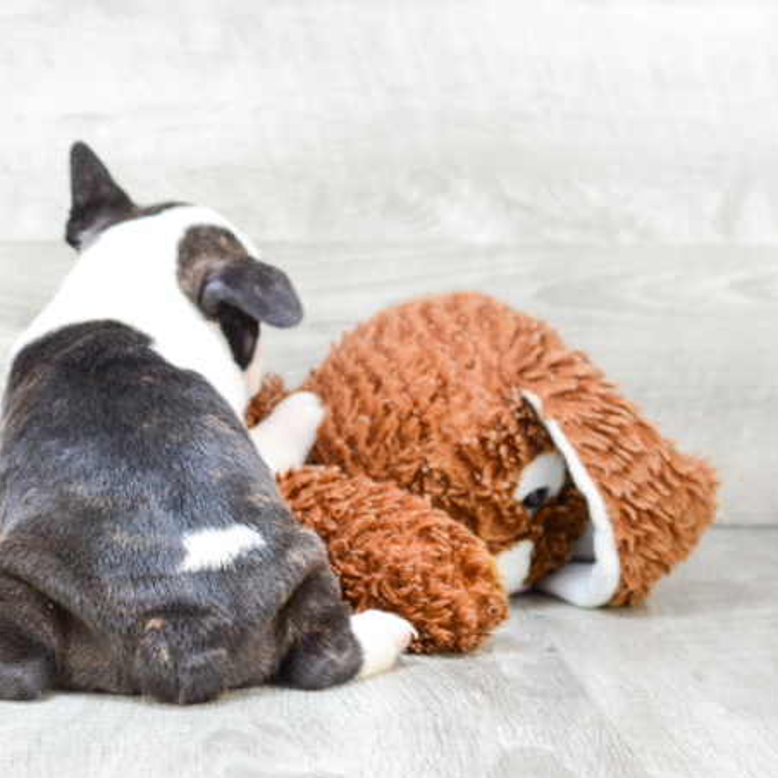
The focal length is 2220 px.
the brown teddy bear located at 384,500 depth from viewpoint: 92.2 cm.
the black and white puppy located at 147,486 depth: 83.6 cm.
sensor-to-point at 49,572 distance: 82.4 cm.
